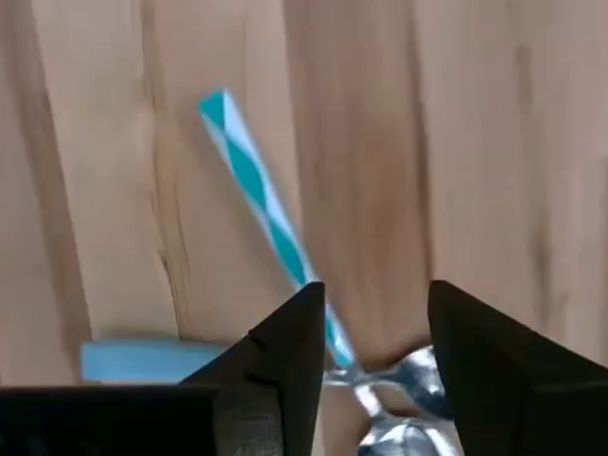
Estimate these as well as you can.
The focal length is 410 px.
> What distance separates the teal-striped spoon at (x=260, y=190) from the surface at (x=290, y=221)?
15 millimeters.
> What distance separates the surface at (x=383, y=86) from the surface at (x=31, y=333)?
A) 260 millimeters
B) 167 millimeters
B
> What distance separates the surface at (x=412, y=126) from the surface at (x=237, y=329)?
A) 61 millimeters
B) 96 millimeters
B
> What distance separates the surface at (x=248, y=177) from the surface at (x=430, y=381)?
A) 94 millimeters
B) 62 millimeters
A
